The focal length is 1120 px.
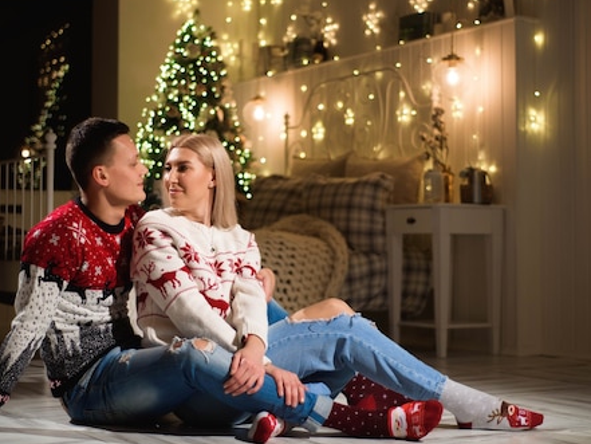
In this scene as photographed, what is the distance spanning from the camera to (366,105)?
20.9 feet

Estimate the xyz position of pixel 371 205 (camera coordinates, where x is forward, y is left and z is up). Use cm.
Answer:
(558, -38, 8)

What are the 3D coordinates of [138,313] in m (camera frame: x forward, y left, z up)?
(2.79, 0.39, -0.23)

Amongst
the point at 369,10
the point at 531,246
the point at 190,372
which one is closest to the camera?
the point at 190,372

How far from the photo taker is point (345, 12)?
6.84m

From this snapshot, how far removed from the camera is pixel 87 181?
2.79 m

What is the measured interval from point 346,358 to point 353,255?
2836 millimetres

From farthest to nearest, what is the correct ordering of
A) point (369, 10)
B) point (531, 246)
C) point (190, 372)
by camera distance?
point (369, 10), point (531, 246), point (190, 372)

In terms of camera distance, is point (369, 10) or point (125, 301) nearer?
point (125, 301)

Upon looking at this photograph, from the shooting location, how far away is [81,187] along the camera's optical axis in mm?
2791

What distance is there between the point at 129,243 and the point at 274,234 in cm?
255

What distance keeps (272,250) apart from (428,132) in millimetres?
1228

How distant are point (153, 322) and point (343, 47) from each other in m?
4.36

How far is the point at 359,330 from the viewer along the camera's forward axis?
271 cm

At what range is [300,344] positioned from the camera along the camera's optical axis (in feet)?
8.95

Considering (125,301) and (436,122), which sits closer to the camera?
(125,301)

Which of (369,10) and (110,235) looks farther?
(369,10)

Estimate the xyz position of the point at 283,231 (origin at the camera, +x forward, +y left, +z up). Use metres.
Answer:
(5.66, 0.06, -0.05)

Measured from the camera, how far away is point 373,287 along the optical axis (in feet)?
18.3

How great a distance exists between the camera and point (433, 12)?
19.9 ft

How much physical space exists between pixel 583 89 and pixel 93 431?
330 centimetres

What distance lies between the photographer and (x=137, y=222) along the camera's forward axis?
2.88 m

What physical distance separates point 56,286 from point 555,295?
10.7 ft
